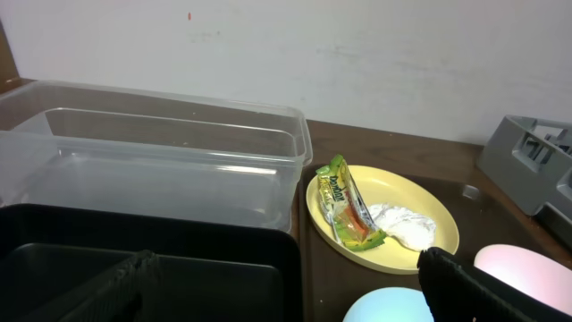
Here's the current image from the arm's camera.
Which way should the camera turn, right or left, for the white tissue to still be visible after whatever is at the centre of the current view has left the frame?
Right.

With respect to the white tissue, does a rightward slide of the gripper in the camera image move it toward it or away from it?
Toward it.

